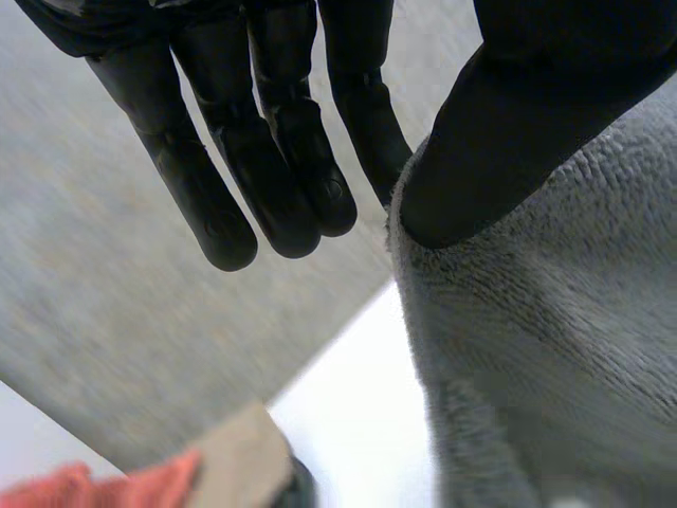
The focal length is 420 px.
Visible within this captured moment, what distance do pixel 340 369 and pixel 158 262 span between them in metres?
0.336

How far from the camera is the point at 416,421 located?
17.40 inches

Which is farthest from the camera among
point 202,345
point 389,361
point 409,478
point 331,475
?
point 202,345

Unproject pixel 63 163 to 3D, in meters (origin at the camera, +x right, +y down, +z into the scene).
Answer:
(-0.408, -0.139, 0.610)

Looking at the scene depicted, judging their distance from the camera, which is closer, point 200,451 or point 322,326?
point 200,451

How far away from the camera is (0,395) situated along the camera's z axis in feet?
1.933

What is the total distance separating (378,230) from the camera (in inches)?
30.40

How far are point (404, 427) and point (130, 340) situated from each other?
0.459 m

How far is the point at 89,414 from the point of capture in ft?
2.132

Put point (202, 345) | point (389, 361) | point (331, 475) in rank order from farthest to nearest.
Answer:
1. point (202, 345)
2. point (389, 361)
3. point (331, 475)

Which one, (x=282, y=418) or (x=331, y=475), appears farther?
(x=282, y=418)

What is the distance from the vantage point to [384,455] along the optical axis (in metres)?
0.435

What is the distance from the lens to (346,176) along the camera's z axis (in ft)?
2.445

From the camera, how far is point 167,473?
0.396 m

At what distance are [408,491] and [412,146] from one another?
586 millimetres

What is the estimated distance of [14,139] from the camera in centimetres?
58.9

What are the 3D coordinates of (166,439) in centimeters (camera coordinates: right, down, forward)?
(-28.9, 30.4, 68.9)

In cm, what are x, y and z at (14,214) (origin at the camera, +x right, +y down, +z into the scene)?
(-47.2, -6.3, 59.6)

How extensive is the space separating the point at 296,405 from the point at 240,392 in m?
0.118

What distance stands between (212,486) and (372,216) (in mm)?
515

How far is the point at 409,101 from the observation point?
0.770 meters

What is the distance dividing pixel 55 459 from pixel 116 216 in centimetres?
36.0
